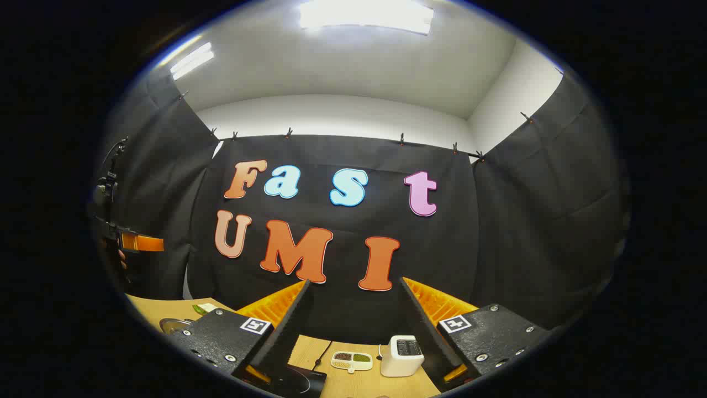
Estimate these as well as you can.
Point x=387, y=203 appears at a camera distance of 74 cm.
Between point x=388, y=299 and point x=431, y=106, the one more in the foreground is point x=388, y=299.
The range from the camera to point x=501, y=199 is 63 cm.
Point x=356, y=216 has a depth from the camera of 74 cm.
